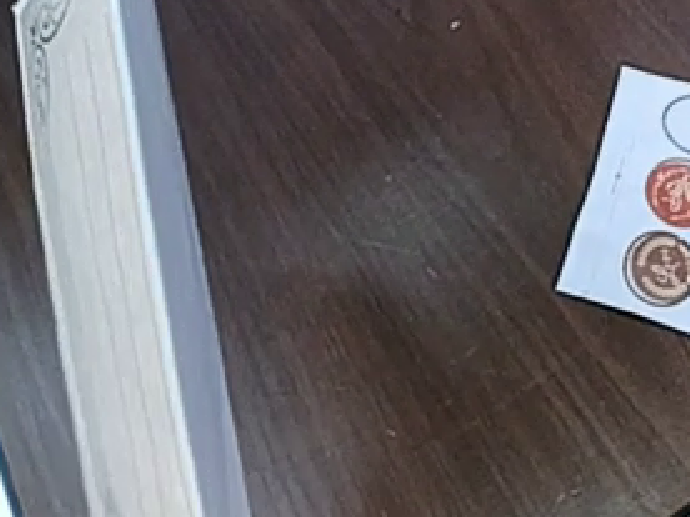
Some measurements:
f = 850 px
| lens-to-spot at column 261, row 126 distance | 40.6 centimetres |
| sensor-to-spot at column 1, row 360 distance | 38.6 centimetres |
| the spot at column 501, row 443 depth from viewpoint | 32.9 centimetres |
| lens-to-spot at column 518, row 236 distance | 36.0 centimetres |
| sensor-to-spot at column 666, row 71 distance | 37.4 centimetres |
